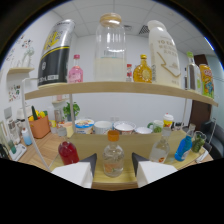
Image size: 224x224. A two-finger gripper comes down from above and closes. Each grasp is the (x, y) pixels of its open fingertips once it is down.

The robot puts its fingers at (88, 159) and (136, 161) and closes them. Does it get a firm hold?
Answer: No

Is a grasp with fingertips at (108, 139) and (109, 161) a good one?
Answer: Yes

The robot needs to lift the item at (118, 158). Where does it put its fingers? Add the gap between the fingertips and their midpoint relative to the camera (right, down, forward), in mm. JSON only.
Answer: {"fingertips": [[92, 148], [133, 149]], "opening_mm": 65, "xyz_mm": [1, 57, 125]}

